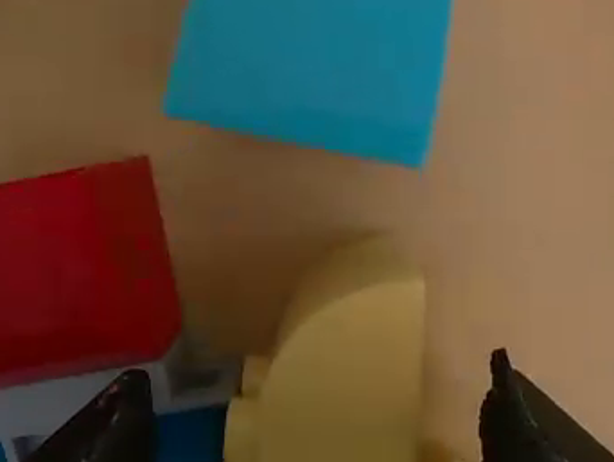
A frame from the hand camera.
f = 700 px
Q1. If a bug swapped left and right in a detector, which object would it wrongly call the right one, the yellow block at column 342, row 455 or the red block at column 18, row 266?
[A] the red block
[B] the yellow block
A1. [A]

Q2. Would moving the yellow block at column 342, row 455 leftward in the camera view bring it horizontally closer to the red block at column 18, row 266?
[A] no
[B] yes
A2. [B]

